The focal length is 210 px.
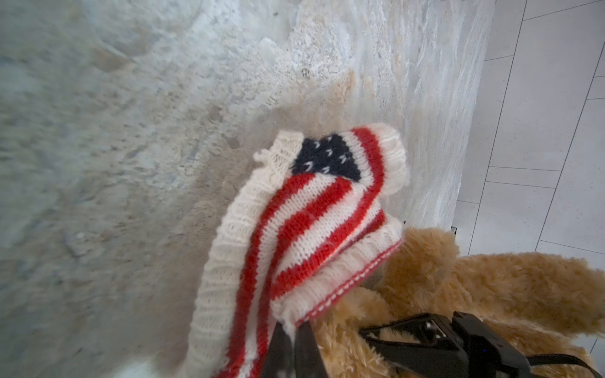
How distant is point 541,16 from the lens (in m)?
0.447

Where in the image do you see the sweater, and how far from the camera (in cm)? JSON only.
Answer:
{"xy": [311, 222], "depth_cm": 9.7}

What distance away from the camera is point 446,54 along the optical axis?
282 mm

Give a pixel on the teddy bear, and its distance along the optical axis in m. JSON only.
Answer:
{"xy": [491, 287], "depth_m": 0.184}

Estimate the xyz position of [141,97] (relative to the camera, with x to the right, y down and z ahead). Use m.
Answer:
(-0.050, -0.033, 0.071)

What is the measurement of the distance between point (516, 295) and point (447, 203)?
1.182ft

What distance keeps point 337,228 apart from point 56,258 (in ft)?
0.331

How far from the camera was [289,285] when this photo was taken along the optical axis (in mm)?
86

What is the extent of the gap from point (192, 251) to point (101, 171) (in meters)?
0.043

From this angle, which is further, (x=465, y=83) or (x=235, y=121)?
(x=465, y=83)

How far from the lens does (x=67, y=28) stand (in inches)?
2.26

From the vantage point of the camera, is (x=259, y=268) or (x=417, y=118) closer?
(x=259, y=268)

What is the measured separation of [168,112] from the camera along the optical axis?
0.252 ft

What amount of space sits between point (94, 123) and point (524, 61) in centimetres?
76.6

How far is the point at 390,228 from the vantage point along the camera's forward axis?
12.1cm

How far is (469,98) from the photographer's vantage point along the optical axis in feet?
1.427

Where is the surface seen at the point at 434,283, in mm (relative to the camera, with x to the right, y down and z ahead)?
(124, 66, 183)

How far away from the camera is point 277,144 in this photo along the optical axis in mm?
107

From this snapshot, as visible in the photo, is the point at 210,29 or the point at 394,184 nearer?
the point at 210,29
